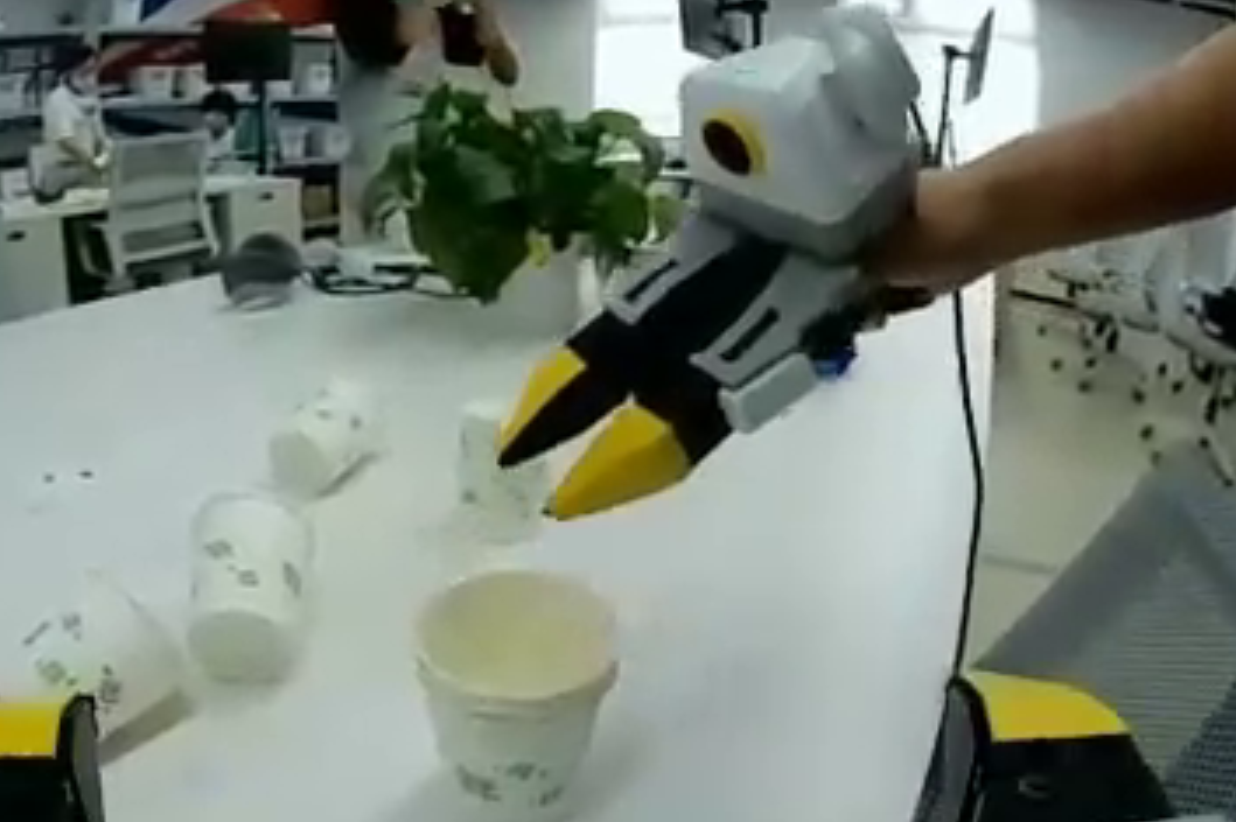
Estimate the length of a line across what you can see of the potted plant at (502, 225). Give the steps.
True size ≈ 25.1 cm
Edges: (458, 288), (578, 120)
Size in the image = √((578 − 458)² + (288 − 120)²) = 206 px
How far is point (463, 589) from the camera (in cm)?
27.2
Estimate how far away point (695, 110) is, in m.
0.245
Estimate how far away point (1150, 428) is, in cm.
262.3
